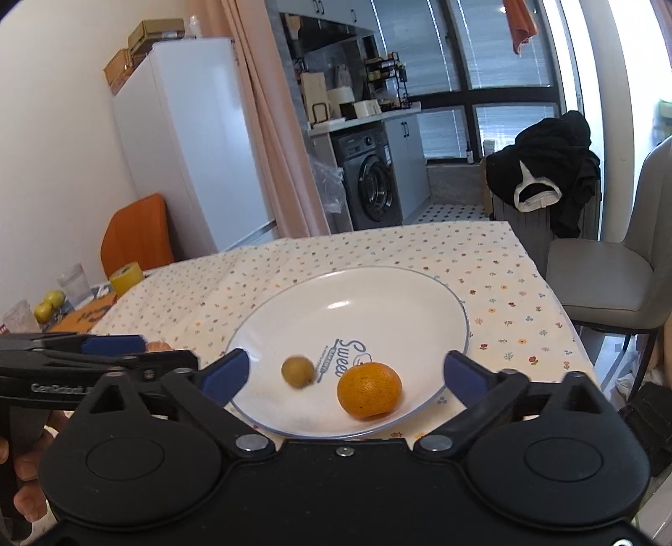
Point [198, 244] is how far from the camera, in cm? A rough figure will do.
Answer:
The camera is 110 cm from point [198, 244].
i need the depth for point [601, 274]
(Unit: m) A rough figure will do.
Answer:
About 0.71 m from the camera.
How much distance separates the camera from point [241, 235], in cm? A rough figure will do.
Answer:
The depth is 117 cm.
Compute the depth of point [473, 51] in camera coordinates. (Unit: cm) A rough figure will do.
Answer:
I'd estimate 189 cm.
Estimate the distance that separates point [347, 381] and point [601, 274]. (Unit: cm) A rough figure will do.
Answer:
92 cm or so.
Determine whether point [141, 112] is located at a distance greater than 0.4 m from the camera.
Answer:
Yep.
